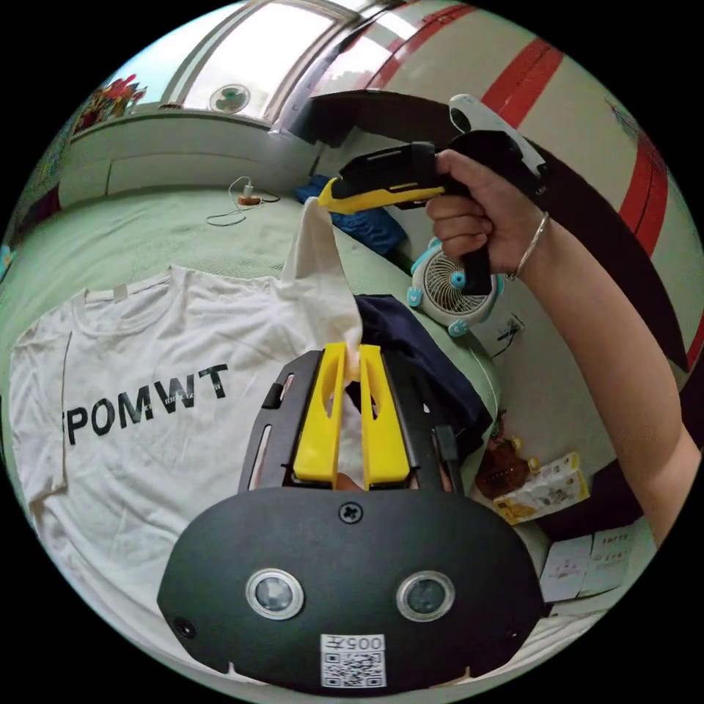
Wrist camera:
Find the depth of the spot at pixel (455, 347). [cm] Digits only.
61.8

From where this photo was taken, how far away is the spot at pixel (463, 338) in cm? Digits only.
68.8

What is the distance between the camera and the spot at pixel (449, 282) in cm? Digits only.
57.6

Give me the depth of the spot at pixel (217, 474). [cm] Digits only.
16.4

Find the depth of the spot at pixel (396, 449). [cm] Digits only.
7.0

